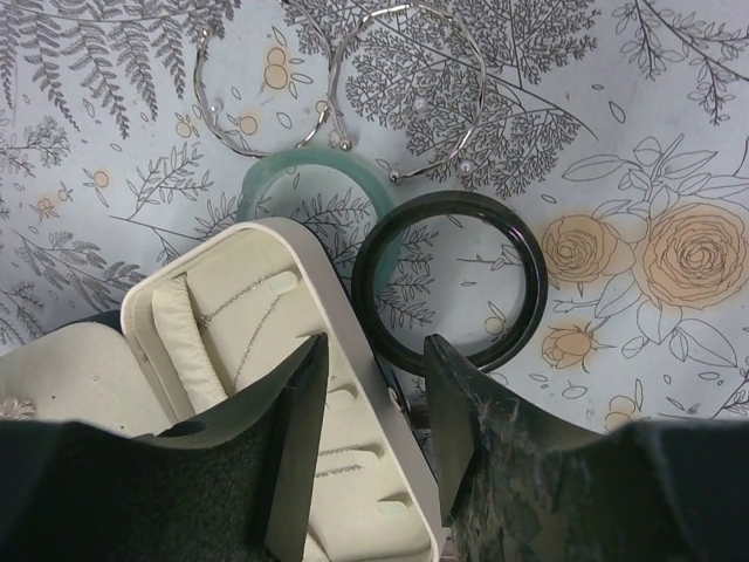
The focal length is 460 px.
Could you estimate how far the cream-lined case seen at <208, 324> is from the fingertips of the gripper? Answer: About 0.093 m.
